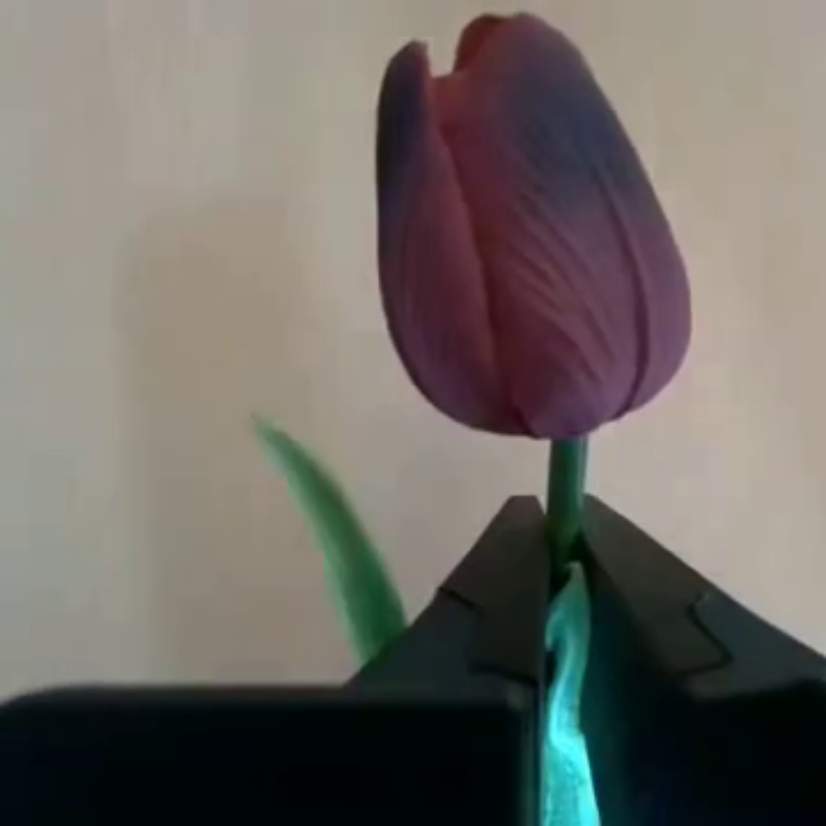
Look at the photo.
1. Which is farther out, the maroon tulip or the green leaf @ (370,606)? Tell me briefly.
The green leaf lies farther out.
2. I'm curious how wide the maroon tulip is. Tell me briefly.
Looks like 3.4 centimetres.
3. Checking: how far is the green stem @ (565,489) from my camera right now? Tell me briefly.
The depth is 9.8 centimetres.
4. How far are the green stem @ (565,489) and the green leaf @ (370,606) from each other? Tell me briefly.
approx 7.6 centimetres
